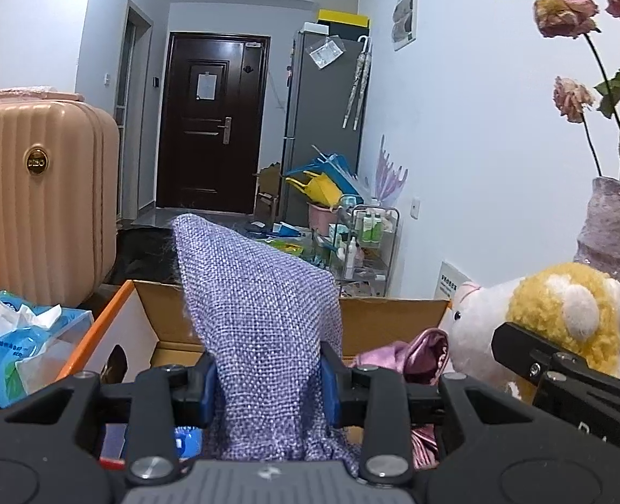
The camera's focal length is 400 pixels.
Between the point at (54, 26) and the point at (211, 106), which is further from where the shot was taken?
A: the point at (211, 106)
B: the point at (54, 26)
A
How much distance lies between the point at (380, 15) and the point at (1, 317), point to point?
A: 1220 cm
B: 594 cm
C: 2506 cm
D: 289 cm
D
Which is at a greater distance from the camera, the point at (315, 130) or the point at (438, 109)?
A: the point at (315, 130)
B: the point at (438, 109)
A
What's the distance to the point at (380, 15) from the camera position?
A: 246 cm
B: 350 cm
A
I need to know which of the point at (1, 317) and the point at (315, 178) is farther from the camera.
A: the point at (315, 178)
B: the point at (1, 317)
A
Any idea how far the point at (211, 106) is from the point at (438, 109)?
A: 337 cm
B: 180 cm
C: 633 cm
A
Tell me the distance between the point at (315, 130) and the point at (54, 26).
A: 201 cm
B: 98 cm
A
